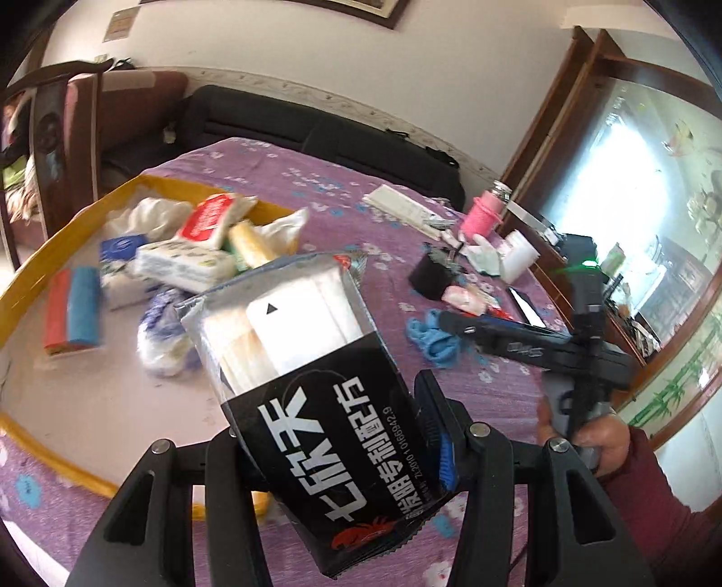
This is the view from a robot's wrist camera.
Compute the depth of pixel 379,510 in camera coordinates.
75 mm
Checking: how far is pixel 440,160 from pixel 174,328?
1837 mm
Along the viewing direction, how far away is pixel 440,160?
1584 mm
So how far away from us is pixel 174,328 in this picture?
155 mm
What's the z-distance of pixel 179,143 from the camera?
1137 mm
